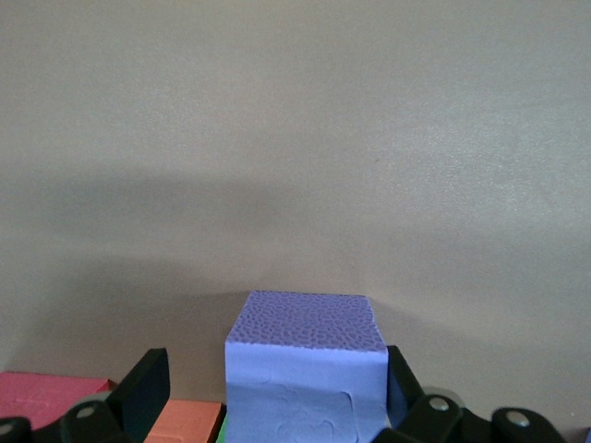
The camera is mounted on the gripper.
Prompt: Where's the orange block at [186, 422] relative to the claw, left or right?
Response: left

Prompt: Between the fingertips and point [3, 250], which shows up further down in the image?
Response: the fingertips

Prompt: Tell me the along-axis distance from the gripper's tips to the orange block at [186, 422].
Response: 1.9 centimeters

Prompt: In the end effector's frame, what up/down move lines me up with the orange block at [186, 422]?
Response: 4.8 centimeters down

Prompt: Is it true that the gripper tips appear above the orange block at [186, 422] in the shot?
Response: yes

